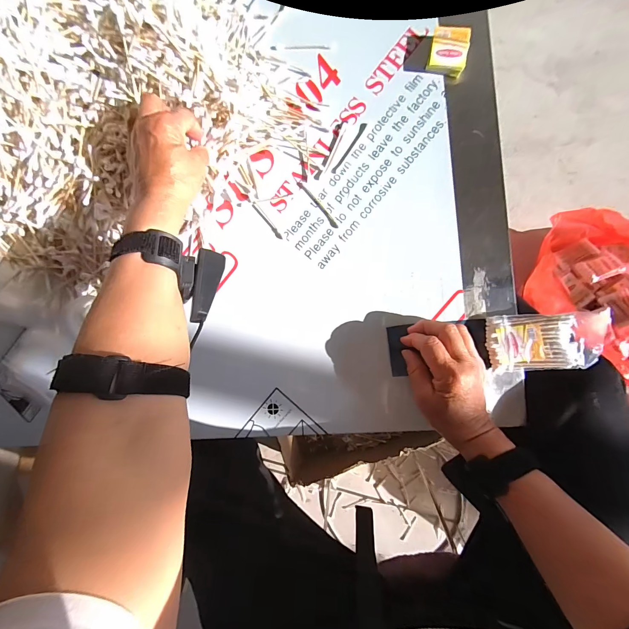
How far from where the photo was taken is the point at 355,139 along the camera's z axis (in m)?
0.379

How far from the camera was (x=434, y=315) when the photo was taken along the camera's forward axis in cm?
36.8

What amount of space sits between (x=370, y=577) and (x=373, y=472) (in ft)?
1.587

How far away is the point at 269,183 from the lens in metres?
0.392

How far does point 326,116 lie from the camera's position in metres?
0.384

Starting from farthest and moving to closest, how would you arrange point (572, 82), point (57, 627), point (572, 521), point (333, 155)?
point (572, 82)
point (333, 155)
point (572, 521)
point (57, 627)

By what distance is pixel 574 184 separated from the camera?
30.58 inches

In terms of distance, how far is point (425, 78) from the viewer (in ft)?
1.220

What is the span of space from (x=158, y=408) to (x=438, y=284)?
31.3cm

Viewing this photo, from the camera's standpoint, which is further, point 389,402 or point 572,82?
point 572,82

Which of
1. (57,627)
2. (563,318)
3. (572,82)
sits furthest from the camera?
(572,82)

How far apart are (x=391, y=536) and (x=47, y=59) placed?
107.1 centimetres

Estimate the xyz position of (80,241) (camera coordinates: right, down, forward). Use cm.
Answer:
(-28.9, -9.0, 38.6)

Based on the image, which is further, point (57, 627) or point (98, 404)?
point (98, 404)

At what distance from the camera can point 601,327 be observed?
25.68 inches

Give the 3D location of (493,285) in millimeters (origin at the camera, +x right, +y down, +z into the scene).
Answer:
(206, -34, 359)

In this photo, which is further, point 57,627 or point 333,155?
point 333,155

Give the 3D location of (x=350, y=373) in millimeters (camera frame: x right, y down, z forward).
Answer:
(44, 72, 380)

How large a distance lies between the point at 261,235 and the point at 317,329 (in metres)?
0.136

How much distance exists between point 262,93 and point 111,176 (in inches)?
8.21

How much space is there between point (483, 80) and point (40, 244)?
1.873ft

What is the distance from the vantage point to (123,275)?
0.800 feet

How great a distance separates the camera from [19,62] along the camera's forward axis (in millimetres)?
322
